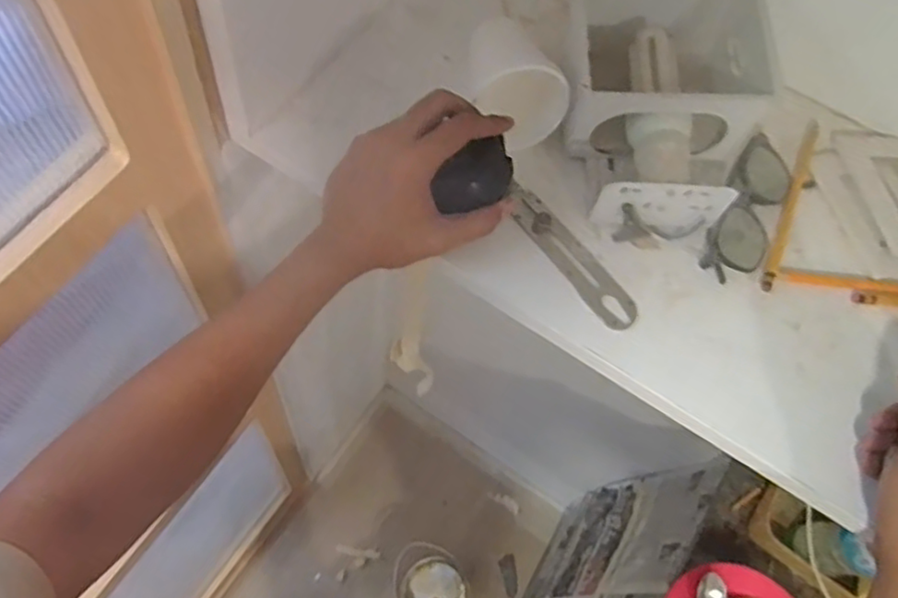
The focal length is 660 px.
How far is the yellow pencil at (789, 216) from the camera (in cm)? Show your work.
Opposite edges: (815, 122), (766, 292)
Real size parallel to the image plane ≈ 14.1 cm
Size in the image = √((815 − 766)² + (292 − 122)²) = 177 px
Depth = focal length × real size ÷ size in the image = 660 × 14.1 ÷ 177 = 52.6 cm
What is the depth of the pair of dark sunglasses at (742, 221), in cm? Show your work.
Opposite edges: (773, 146), (719, 282)
Real size parallel to the image plane ≈ 11.5 cm
Size in the image = √((773 − 719)² + (282 − 146)²) = 146 px
Depth = focal length × real size ÷ size in the image = 660 × 11.5 ÷ 146 = 52.0 cm
